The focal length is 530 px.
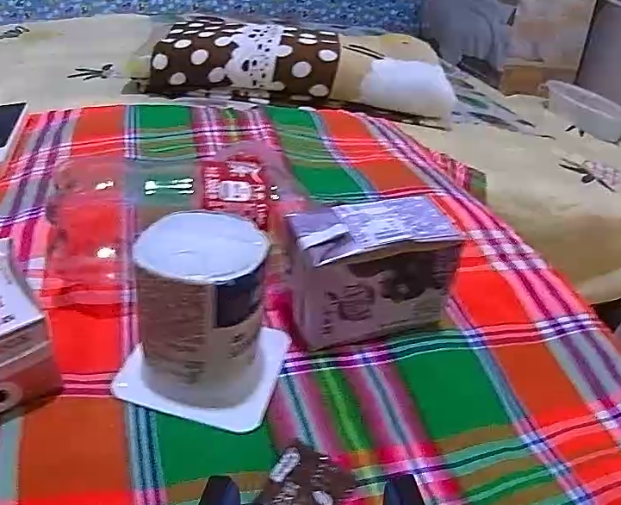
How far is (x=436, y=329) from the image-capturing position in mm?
248

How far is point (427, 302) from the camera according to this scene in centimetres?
23.5

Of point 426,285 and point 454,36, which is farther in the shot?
point 454,36

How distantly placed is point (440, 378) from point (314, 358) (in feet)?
0.185

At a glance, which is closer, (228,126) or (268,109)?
(228,126)

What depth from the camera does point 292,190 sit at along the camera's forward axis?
34.0 cm

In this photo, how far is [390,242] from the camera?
0.687ft

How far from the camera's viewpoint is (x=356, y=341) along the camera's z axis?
236mm

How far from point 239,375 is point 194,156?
0.723ft

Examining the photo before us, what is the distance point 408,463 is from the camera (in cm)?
18.4

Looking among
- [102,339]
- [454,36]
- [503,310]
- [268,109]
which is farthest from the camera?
[454,36]

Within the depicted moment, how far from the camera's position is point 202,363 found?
181 millimetres

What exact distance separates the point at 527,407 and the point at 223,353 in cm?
13.9

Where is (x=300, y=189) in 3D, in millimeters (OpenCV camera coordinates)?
(-7, -41, 344)

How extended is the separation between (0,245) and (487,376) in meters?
0.227

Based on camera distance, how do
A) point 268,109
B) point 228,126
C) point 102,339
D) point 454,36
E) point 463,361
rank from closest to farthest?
point 102,339
point 463,361
point 228,126
point 268,109
point 454,36

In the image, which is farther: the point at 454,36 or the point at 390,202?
the point at 454,36

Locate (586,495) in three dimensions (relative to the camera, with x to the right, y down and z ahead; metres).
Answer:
(0.111, 0.092, 0.174)

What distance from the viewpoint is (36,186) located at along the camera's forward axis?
0.314 m

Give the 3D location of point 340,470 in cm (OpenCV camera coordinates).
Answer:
(1.1, 7.6, 17.5)

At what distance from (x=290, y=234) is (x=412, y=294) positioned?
5.9 centimetres

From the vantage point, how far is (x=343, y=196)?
1.153 feet

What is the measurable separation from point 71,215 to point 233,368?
0.342ft
